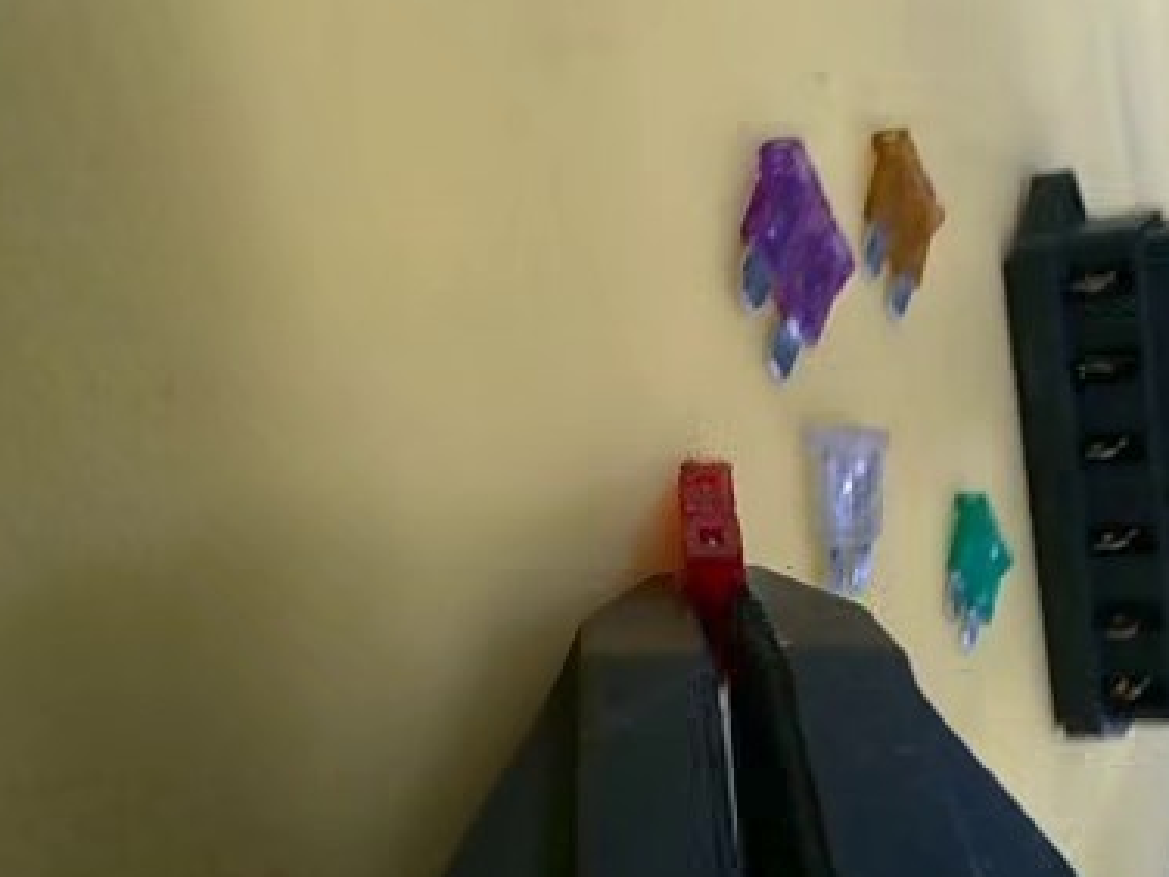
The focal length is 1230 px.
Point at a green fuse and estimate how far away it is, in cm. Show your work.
Pixel: (977, 564)
Endpoints: (980, 496), (980, 632)
Size in the image = 632 - 496 = 136 px
Physical size ~ 2.1 cm
Distance = focal length * physical size / size in the image = 1230 * 2.1 / 136 = 19.0 cm
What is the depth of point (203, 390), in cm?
6.8
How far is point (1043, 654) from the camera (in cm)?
23.0
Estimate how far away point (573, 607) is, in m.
0.096
